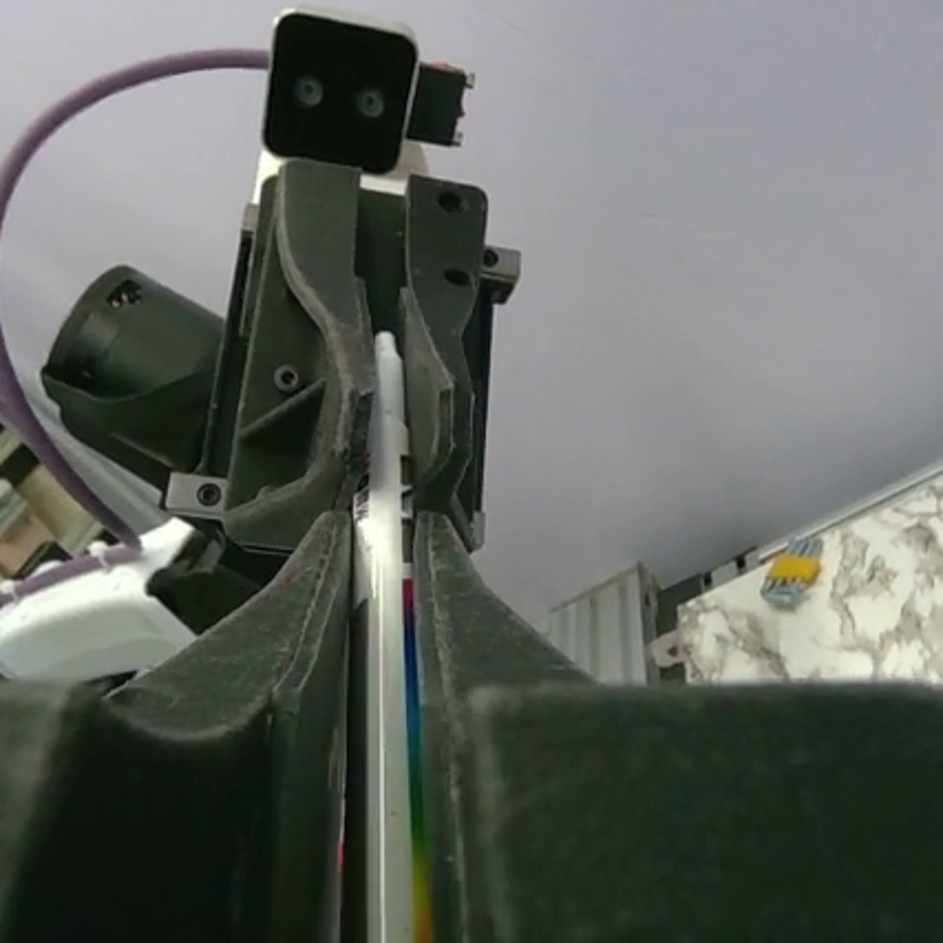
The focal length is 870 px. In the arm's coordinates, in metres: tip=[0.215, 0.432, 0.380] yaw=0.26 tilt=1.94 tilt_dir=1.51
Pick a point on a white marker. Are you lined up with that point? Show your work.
White marker: pixel (387, 436)
Spot straight below the gripper: (390, 532)
Error right in the image ≈ 0.010 m
Error up in the image ≈ 0.002 m
Image right, in the arm's axes = (cos(yaw), sin(yaw)) = (cos(0.26), sin(0.26)) = (0.966, 0.257)
Image up, in the arm's axes = (-sin(yaw), cos(yaw)) = (-0.257, 0.966)
Move = error right × image right + error up × image up = 0.010 × (0.966, 0.257) + 0.002 × (-0.257, 0.966) = (0.009, 0.005) m
Target = tip + move = (0.215, 0.432) + (0.009, 0.005) = (0.224, 0.437) m
Length of the move = √(0.009² + 0.005²) = 0.010 m
Lined up (within 0.02 m)? 0.010 < 0.02, so yes
